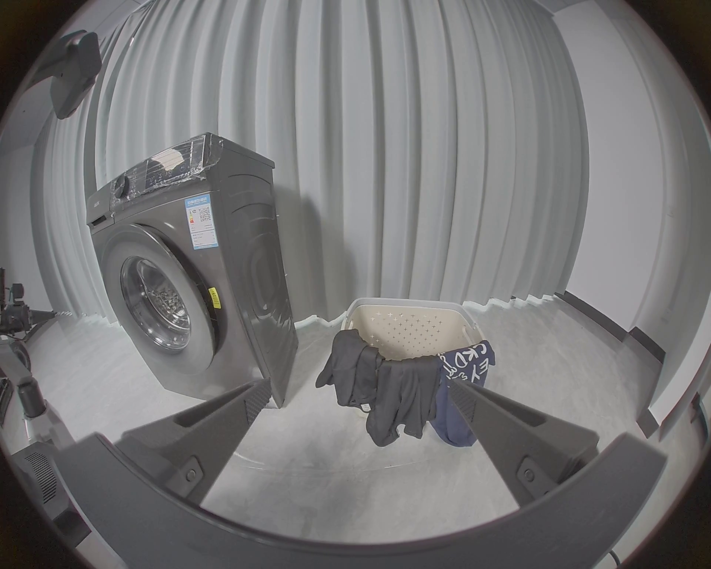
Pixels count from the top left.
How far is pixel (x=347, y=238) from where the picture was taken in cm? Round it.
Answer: 99 centimeters
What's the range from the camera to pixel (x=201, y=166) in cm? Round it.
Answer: 27 centimeters
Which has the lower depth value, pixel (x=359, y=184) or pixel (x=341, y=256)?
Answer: pixel (x=359, y=184)
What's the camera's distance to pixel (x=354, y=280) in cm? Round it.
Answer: 107 centimeters
